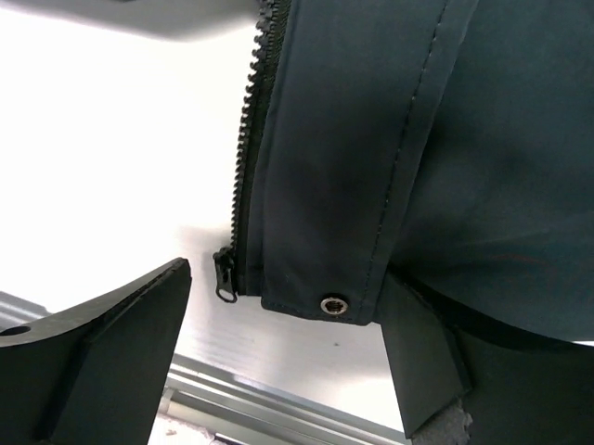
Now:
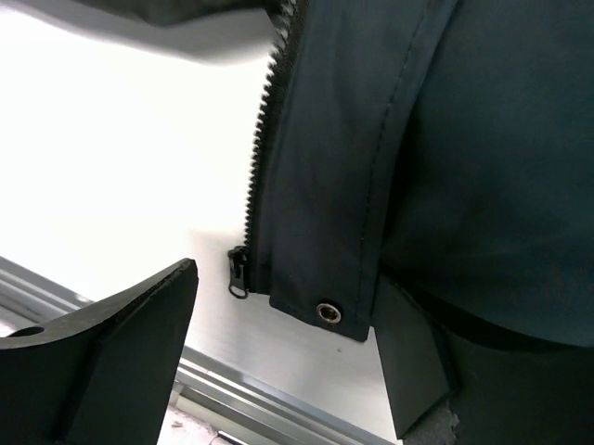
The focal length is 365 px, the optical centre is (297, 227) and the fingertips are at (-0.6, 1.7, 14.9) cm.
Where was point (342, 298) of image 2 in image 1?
[348, 289]
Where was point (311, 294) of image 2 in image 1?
[313, 290]
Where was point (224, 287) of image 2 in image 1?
[210, 291]
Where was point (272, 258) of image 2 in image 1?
[263, 258]
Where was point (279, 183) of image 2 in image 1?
[270, 180]
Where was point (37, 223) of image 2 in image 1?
out of view
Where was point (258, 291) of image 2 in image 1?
[248, 294]
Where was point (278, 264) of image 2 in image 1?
[272, 264]
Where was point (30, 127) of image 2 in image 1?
out of view
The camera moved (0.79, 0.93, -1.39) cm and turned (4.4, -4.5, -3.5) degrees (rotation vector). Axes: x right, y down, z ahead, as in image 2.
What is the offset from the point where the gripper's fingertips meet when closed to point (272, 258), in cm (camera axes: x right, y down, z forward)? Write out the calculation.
Match in image 1: (263, 258)
Lens distortion: small
With the camera's turn undone = (263, 258) rotated by (-4.4, 4.5, 3.5) degrees = (289, 285)
Shift in y = 285 - 258 = 27 px
Pixels from centre = 285 - 227 = 58 px
Depth = (focal length × move down - pixels from centre × move ahead) / shift = (365 × 0.93 - 58 × (-1.39)) / 27 = (339.45 - (-80.62)) / 27 = 420.07 / 27 = 15.6 cm
Right of the camera = (x - centre x) × depth / focal length = (272 - 297) × 15.6 / 365 = -1.1 cm
Down from the camera = (y - centre y) × depth / focal length = (258 - 227) × 15.6 / 365 = 1.3 cm
From the fingertips = (right, down, depth) - fingertips = (-1.1, 1.3, 15.6) - (-0.6, 1.7, 14.9) = (-0.5, -0.4, 0.7) cm
Is that point where the fingertips would close? maybe
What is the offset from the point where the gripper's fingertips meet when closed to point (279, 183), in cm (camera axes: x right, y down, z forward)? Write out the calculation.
Match in image 1: (270, 180)
Lens distortion: small
With the camera's turn undone = (270, 180) rotated by (-4.4, 4.5, 3.5) degrees = (301, 208)
Shift in y = 208 - 183 = 25 px
Pixels from centre = 208 - 227 = -19 px
Depth = (focal length × move down - pixels from centre × move ahead) / shift = (365 × 0.93 - (-19) × (-1.39)) / 25 = (339.45 - 26.41) / 25 = 313.04 / 25 = 12.5 cm
Right of the camera = (x - centre x) × depth / focal length = (279 - 297) × 12.5 / 365 = -0.6 cm
Down from the camera = (y - centre y) × depth / focal length = (183 - 227) × 12.5 / 365 = -1.5 cm
From the fingertips = (right, down, depth) - fingertips = (-0.6, -1.5, 12.5) - (-0.6, 1.7, 14.9) = (0.0, -3.2, -2.4) cm
Is that point where the fingertips would close? no
